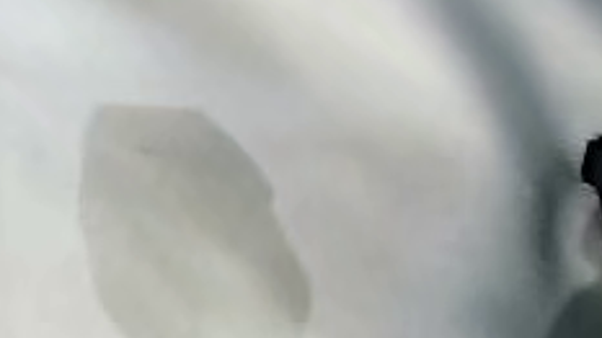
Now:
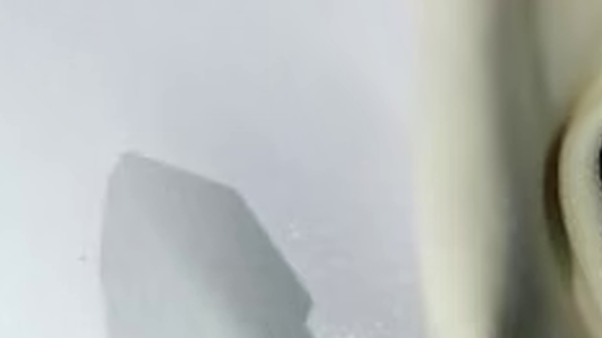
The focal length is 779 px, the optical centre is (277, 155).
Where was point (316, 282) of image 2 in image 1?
out of view
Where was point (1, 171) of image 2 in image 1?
out of view
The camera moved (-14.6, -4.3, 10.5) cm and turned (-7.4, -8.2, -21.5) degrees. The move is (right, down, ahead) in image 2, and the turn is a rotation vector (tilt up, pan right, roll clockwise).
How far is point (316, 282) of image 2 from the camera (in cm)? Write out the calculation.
Match in image 1: out of view, so can't triangulate
Depth ≈ 11.8 cm
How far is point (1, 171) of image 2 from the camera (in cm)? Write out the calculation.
Match in image 1: out of view, so can't triangulate
Depth ≈ 15.3 cm
